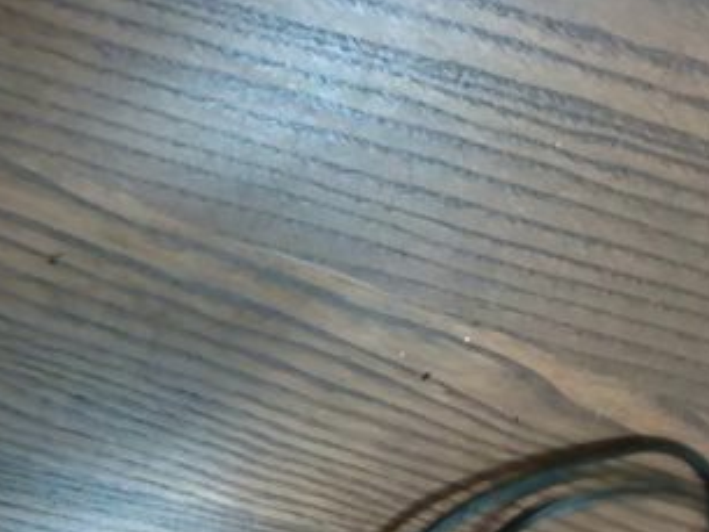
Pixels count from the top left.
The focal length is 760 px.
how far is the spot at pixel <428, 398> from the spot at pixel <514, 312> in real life About 0.035 m apart.
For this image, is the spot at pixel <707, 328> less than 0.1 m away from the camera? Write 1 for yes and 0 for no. 0
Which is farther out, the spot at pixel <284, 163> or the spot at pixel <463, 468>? It's the spot at pixel <463, 468>.
